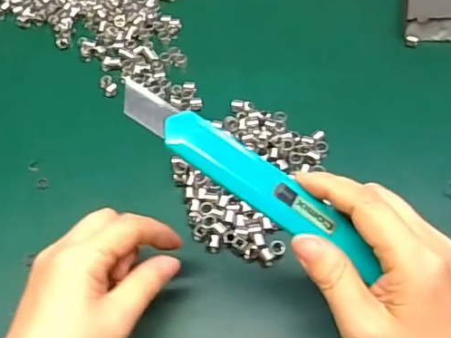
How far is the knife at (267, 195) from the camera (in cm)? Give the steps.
Opposite edges: (123, 90), (381, 268)
True span across the line of sight: about 15.3 cm
Apparent span = sqrt((381 - 123)^2 + (268 - 90)^2) = 313 px
Focal length: about 540 px
Distance from the camera = focal length * true span / apparent span = 540 * 15.3 / 313 = 26.4 cm
